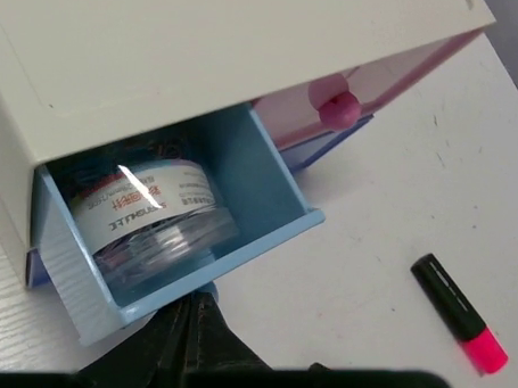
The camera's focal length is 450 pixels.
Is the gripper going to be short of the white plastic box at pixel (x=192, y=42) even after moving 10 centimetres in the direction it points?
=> No
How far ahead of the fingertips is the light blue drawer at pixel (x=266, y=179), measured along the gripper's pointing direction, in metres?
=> 0.035 metres
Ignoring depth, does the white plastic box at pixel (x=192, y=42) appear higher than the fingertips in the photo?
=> Yes
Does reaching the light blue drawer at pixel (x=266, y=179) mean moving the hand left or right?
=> Right
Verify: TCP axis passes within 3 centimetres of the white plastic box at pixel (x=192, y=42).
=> No
